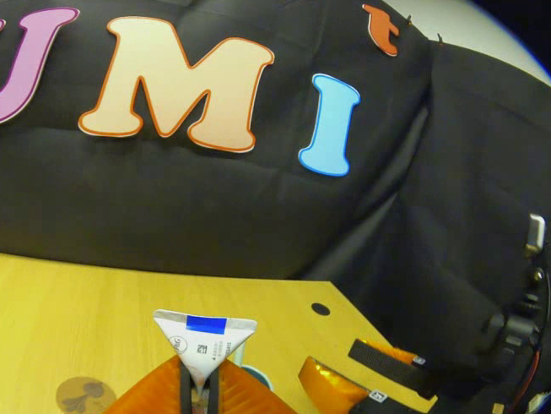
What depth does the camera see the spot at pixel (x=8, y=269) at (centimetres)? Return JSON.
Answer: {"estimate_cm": 33.5}
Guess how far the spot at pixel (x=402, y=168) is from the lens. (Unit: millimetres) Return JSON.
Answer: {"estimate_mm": 803}
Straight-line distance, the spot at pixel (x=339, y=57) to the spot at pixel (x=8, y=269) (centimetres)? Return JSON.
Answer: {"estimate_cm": 99.7}
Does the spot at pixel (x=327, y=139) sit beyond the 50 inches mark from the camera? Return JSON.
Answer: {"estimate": false}
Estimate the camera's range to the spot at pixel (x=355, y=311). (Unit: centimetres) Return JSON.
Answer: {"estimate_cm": 69.7}
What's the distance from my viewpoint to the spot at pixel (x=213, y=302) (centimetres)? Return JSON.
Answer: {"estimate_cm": 52.7}
